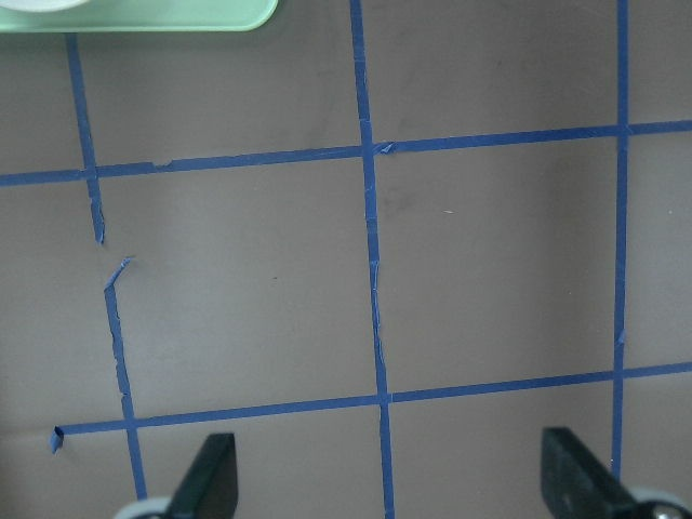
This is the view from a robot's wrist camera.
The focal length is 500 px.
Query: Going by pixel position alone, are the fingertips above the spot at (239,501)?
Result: Yes.
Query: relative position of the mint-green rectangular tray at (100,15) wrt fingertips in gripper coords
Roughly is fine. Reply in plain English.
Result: The three-part move needed to put the fingertips on the mint-green rectangular tray at (100,15) is 22 centimeters to the left, 23 centimeters up and 28 centimeters forward.
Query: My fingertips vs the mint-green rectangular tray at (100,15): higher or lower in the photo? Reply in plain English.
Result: The fingertips are lower in the photo.
